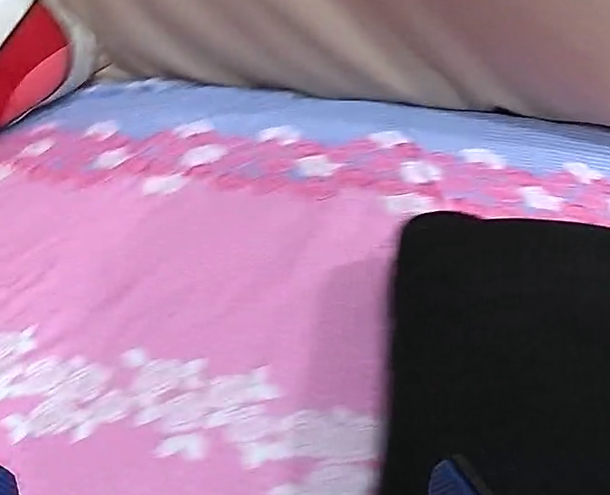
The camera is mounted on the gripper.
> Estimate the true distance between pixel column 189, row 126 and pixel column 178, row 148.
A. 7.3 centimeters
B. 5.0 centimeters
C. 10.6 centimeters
B. 5.0 centimeters
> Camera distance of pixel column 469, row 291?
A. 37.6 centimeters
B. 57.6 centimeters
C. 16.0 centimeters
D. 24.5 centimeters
D. 24.5 centimeters
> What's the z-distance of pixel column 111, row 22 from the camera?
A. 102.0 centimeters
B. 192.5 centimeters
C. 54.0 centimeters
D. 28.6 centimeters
C. 54.0 centimeters
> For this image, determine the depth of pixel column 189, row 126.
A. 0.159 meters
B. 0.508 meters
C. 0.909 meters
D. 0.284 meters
B. 0.508 meters
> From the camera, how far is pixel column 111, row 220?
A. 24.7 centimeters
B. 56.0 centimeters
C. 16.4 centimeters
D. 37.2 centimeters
D. 37.2 centimeters
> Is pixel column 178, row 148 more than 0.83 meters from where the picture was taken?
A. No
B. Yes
A. No
